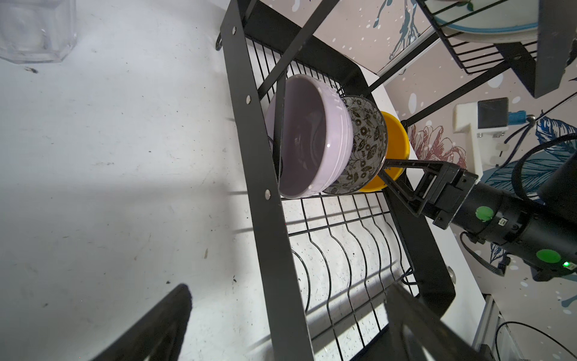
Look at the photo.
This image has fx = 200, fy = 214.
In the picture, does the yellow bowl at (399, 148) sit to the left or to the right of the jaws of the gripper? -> right
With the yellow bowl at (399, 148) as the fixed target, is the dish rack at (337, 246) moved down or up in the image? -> up
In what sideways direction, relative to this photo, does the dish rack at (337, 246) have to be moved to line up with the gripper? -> left
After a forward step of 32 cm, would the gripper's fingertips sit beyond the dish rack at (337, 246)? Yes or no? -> Yes
